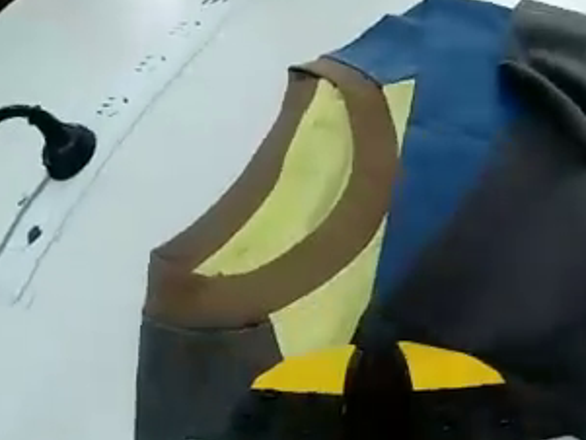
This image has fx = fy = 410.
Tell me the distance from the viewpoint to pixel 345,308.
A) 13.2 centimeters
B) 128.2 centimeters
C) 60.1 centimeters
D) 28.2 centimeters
A)
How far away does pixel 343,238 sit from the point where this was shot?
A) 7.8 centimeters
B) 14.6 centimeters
B)
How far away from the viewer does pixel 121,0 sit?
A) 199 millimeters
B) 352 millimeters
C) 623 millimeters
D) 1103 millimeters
B)
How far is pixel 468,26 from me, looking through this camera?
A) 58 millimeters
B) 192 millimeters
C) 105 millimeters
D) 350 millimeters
B)
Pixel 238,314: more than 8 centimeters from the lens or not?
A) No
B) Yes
B)
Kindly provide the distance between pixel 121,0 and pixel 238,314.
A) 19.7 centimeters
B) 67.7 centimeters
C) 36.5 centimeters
C)
